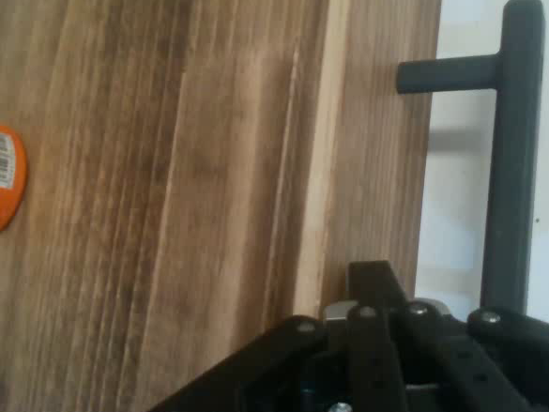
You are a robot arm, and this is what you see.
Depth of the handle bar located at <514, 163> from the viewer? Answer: 20.7cm.
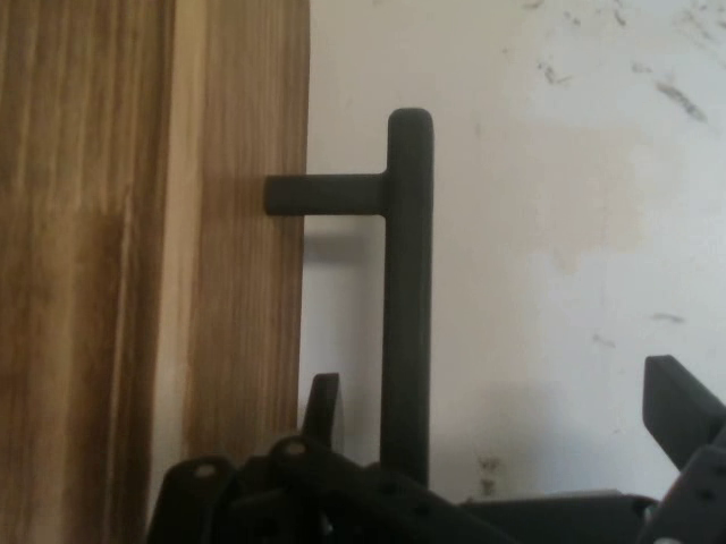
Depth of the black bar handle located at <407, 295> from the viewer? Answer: 20.8cm.
